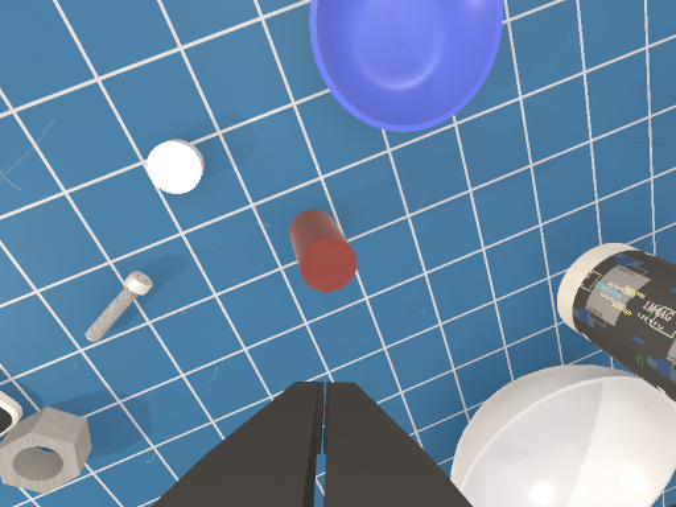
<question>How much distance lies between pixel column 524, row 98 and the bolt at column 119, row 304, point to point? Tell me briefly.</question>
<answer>248 mm</answer>
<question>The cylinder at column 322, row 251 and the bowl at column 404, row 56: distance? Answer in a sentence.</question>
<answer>I'd say 109 mm.</answer>
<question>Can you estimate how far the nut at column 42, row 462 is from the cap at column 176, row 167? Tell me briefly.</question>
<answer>Straight line: 196 mm.</answer>
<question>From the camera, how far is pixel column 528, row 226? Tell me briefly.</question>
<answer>262 mm, roughly.</answer>
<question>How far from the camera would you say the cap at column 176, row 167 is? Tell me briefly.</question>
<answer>About 197 mm from the camera.</answer>
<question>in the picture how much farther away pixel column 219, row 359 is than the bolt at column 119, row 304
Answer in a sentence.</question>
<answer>My estimate is 34 mm.</answer>
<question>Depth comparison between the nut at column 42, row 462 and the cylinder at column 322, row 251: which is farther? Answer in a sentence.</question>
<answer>The nut is deeper.</answer>
